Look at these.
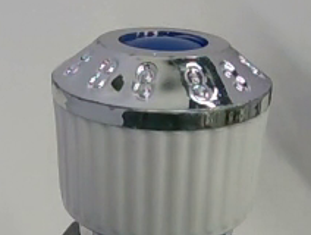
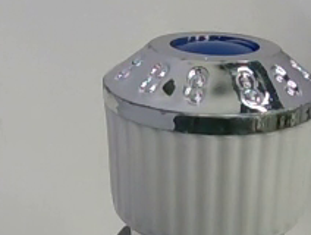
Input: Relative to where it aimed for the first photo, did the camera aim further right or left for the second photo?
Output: left
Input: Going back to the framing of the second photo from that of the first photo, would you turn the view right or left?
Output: left
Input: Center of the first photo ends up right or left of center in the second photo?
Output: right
